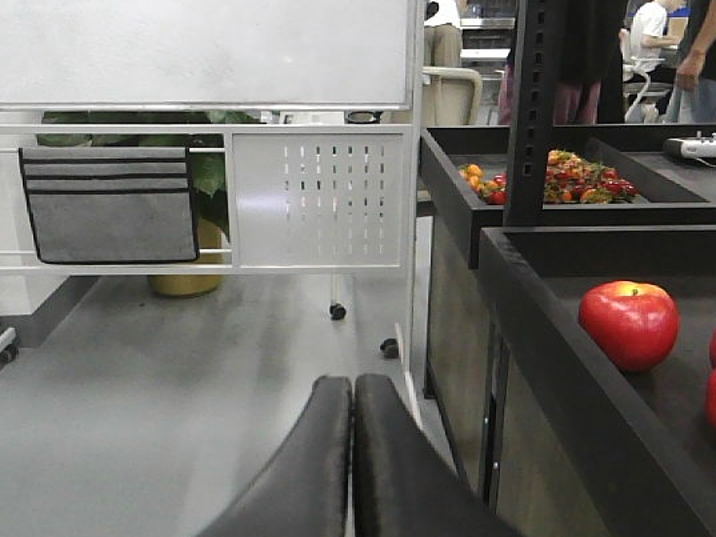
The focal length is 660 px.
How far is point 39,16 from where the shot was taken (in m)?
1.45

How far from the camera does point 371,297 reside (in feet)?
8.23

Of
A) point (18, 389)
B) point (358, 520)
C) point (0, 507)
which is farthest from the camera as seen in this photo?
point (18, 389)

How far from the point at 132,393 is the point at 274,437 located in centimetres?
46.6

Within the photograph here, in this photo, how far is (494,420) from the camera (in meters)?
1.15

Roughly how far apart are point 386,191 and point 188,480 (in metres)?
0.82

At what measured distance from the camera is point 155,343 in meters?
2.15

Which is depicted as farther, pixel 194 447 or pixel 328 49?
pixel 194 447

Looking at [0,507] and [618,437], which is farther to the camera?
[0,507]

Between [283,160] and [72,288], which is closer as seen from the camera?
[283,160]

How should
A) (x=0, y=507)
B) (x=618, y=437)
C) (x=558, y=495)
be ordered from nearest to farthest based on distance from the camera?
(x=618, y=437) → (x=558, y=495) → (x=0, y=507)

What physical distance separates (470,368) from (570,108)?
1232 mm

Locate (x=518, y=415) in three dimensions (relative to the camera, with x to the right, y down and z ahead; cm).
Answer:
(24.3, 22.3, 101.5)

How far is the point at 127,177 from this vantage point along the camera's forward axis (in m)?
1.57

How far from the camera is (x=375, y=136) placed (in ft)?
5.15

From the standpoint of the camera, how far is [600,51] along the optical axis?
207.6 centimetres

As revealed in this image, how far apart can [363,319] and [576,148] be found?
3.210ft

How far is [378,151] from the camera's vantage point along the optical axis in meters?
1.58

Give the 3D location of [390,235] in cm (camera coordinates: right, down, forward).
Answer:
(8.0, -8.4, 166.5)

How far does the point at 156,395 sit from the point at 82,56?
920 millimetres

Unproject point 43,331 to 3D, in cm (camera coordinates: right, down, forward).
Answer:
(-102.6, 20.4, 216.0)

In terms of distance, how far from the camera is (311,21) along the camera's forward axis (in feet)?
4.84

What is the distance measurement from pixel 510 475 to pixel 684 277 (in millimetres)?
429
